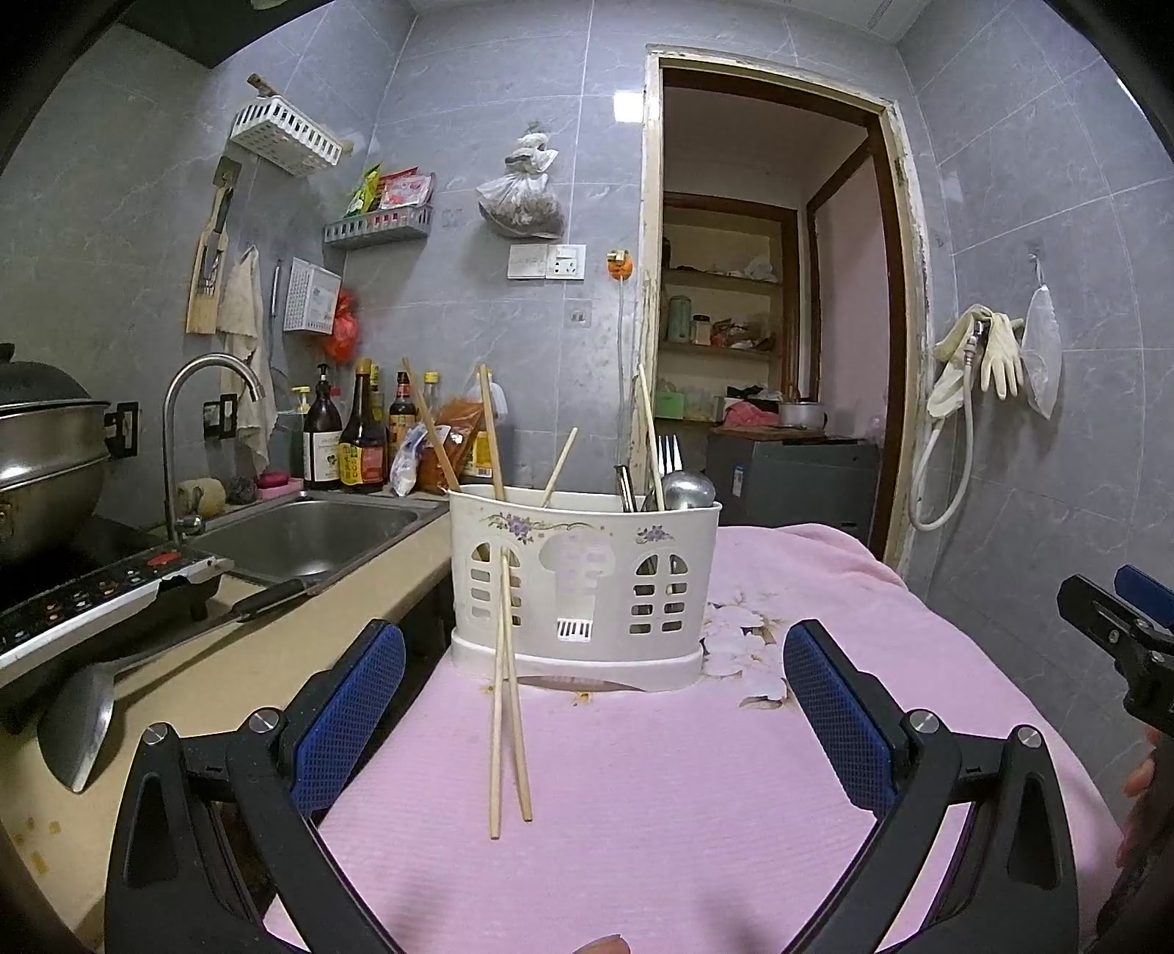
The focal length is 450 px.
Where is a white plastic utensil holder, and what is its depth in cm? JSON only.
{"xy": [609, 588], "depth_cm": 27.8}
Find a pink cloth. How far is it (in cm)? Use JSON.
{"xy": [695, 820], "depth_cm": 17.6}
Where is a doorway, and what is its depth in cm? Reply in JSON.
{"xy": [780, 343], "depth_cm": 207.3}
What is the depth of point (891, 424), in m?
1.002
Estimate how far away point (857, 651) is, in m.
0.328
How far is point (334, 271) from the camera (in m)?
0.891
